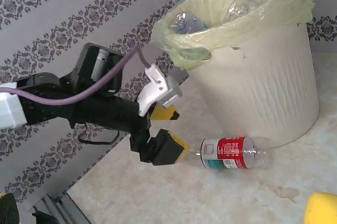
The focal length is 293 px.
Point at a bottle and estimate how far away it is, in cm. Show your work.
Position in the image: (233, 153)
Edges: (229, 138), (229, 168)
Size in pixels = 168 - 138 = 30 px
Real size ~ 5.8 cm
Distance = focal length * real size / size in pixels = 293 * 5.8 / 30 = 56.6 cm
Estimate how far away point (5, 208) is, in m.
0.088
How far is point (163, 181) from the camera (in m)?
0.671
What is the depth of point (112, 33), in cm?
89.6
